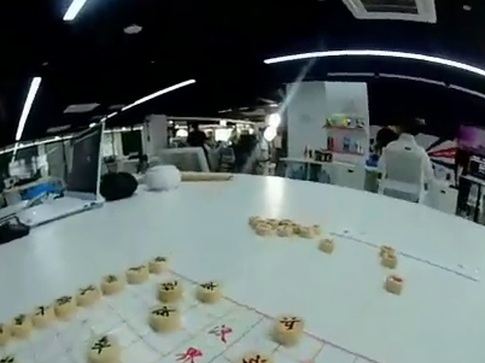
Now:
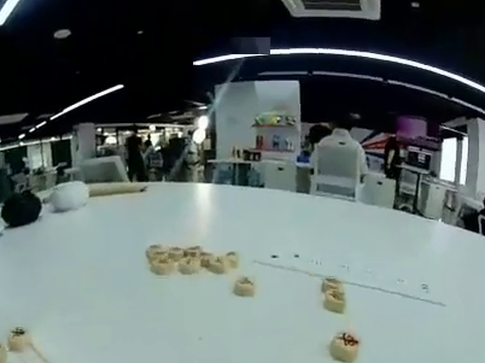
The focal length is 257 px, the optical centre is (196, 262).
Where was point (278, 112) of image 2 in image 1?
[348, 114]
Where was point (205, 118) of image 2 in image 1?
[277, 116]
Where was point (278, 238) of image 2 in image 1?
[349, 221]
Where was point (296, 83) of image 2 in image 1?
[364, 85]
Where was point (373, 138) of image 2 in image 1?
[438, 145]
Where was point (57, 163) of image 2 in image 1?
[128, 152]
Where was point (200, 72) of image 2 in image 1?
[271, 71]
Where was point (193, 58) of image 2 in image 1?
[263, 56]
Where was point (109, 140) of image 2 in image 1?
[180, 133]
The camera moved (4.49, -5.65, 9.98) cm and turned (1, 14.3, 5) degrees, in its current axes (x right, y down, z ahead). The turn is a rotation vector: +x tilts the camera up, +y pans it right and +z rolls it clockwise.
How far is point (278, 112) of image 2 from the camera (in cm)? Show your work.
Same point in image 1: (348, 114)
Lens distortion: too large to triangulate
Depth by eye ~ 340.2 cm
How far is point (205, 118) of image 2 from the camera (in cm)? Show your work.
Same point in image 1: (277, 116)
Lens distortion: too large to triangulate
Depth by eye ~ 466.3 cm
